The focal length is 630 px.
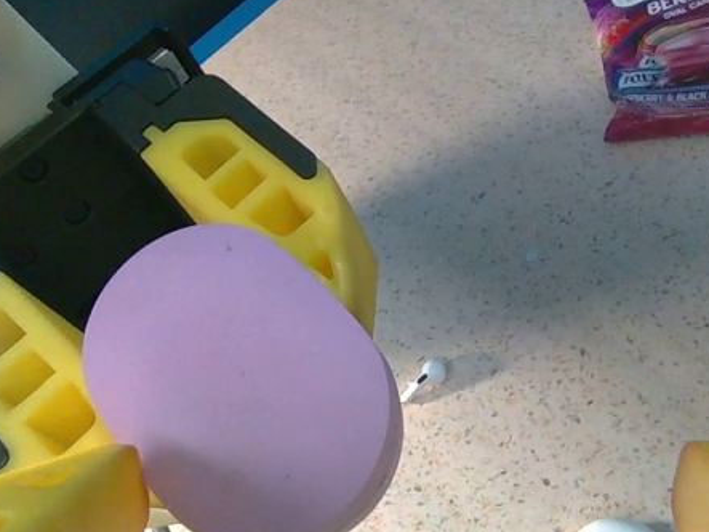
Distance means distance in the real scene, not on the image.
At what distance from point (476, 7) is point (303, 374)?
523 millimetres

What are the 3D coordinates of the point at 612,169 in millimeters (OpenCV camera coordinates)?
(170, -64, 400)

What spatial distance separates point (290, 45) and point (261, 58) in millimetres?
33

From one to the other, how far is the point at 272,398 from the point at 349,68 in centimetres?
51.8

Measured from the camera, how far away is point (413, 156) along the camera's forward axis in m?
0.481

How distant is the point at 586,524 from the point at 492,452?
60 millimetres

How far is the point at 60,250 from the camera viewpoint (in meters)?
0.158

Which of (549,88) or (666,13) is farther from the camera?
(549,88)

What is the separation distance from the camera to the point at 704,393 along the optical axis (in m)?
0.309

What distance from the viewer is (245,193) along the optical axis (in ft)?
0.442

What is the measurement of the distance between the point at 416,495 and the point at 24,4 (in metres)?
0.598

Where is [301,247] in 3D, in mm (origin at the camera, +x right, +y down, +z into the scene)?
(-10, -4, 128)

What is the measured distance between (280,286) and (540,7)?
0.490 metres

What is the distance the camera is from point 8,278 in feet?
0.424

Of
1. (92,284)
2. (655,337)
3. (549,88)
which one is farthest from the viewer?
(549,88)

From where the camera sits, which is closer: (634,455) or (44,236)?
(44,236)

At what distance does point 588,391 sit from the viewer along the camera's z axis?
335 millimetres

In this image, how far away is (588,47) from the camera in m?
0.463

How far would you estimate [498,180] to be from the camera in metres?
0.435

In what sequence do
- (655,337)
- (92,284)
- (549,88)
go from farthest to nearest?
(549,88)
(655,337)
(92,284)

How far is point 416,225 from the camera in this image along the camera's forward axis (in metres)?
0.445

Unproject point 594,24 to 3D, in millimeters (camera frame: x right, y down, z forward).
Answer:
(179, -180, 448)

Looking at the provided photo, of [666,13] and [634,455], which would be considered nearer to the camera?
[634,455]
